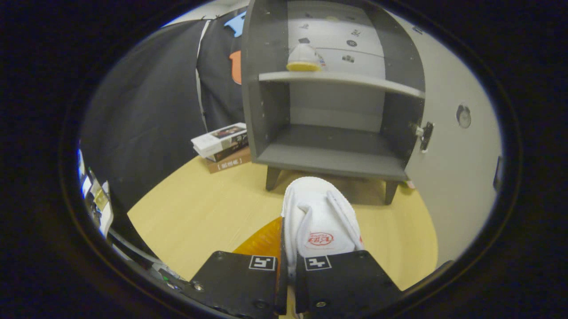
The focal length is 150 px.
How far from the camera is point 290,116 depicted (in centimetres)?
48.3

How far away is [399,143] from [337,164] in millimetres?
195

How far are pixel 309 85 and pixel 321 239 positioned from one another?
1.585 ft

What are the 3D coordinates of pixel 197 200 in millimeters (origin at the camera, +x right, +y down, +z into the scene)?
(-251, 111, 335)

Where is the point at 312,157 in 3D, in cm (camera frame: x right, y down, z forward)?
(4.9, -1.8, 29.2)

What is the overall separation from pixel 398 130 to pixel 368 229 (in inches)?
11.31

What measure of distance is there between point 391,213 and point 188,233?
0.470m

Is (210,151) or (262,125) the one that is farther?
(210,151)

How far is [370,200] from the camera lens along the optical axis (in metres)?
0.318

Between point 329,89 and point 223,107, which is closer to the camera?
point 329,89

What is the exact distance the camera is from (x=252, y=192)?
374 millimetres

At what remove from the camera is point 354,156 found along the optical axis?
28.7cm

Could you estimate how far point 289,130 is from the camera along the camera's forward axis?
0.436 meters

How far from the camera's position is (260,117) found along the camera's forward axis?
0.293m

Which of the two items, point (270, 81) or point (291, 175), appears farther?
point (291, 175)

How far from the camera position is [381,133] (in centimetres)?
39.7

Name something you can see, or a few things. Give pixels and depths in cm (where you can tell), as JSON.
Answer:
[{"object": "white shoe", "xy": [317, 217]}, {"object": "dark grey shoe cabinet", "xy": [333, 159], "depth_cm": 28.1}, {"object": "light wooden tabletop", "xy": [199, 208], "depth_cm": 30.8}, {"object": "cabinet door", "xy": [452, 146]}]

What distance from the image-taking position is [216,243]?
0.724ft
